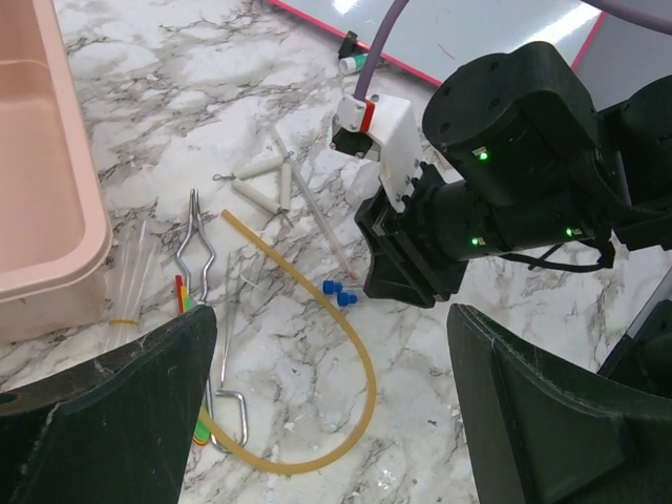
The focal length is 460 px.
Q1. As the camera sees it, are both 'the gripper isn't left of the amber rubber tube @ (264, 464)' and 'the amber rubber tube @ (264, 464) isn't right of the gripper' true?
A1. yes

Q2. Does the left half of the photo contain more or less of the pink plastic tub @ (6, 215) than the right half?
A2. more

